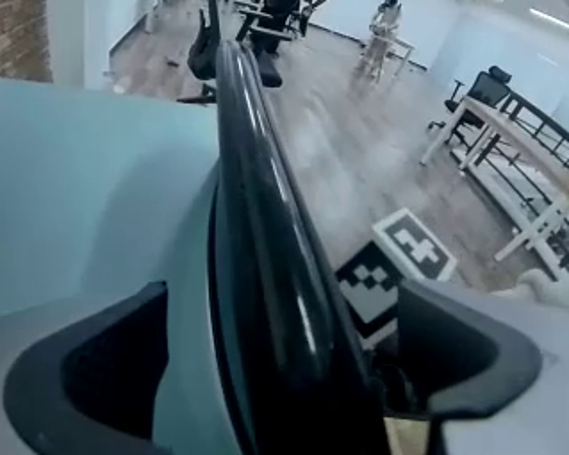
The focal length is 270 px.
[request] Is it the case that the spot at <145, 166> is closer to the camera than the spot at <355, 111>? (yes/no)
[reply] Yes
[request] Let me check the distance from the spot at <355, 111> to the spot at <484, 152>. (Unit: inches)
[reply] 66.5 inches
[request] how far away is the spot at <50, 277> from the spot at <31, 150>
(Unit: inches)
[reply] 8.0 inches
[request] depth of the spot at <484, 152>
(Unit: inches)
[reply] 108.5 inches
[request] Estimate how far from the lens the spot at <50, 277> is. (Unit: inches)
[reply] 9.1 inches
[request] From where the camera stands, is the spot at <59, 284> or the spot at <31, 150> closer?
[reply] The spot at <59, 284>
